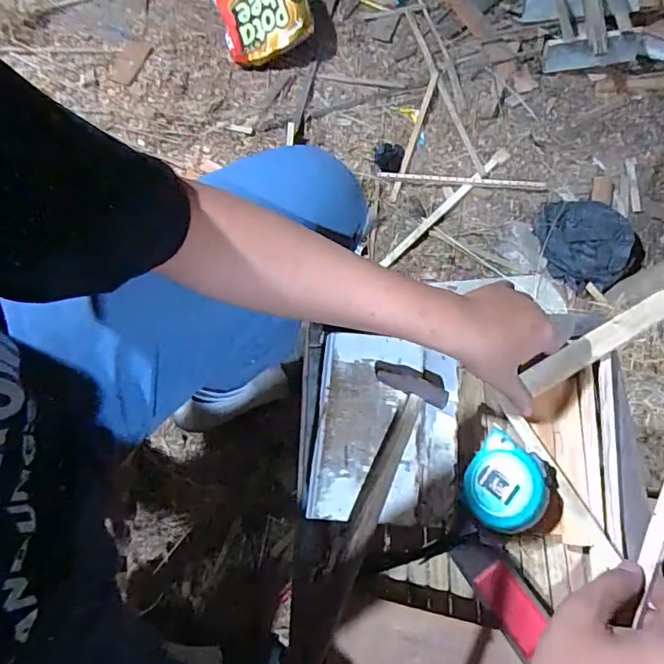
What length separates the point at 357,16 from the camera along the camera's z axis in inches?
48.51

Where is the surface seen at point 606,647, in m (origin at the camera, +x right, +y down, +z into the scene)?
(0.156, 0.178, 0.279)

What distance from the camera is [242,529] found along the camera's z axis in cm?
85.0

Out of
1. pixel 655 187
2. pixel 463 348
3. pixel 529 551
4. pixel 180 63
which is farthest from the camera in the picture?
pixel 180 63

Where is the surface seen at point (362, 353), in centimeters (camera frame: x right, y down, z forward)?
(3.3, 2.2, 51.3)

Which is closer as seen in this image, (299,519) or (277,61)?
(299,519)

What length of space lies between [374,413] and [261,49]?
96.5 centimetres

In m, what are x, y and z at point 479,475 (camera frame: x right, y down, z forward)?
(0.138, 0.133, 0.466)

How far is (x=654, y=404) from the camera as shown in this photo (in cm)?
83.1

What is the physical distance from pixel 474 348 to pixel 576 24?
3.899ft

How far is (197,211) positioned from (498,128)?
0.923m

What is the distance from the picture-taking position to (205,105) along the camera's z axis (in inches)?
44.37

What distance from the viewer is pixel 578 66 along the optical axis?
1.122 m

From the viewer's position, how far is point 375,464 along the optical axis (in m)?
0.470

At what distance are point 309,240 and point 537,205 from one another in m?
0.772

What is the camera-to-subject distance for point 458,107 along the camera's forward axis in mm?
1136

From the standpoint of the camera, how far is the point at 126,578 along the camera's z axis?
2.714ft

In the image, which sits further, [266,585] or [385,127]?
[385,127]

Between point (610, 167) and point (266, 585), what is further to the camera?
point (610, 167)

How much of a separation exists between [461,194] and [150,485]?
0.808 m

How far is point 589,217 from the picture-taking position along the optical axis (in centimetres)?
98.7

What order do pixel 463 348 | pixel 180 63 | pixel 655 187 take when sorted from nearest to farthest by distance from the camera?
pixel 463 348, pixel 655 187, pixel 180 63

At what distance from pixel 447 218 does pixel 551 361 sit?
1.957ft
